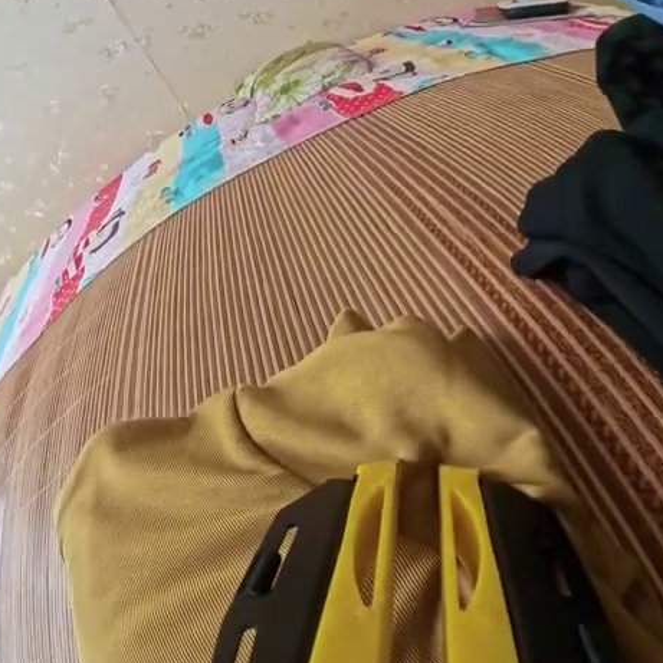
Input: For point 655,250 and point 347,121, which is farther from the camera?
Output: point 347,121
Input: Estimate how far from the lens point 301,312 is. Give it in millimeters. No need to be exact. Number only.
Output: 314
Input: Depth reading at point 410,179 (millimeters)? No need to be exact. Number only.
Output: 380
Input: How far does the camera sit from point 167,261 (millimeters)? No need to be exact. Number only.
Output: 495
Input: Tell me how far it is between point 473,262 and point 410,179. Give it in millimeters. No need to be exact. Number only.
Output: 149
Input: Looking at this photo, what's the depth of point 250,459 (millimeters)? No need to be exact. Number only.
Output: 185
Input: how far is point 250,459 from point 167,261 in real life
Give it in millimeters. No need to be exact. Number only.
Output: 379
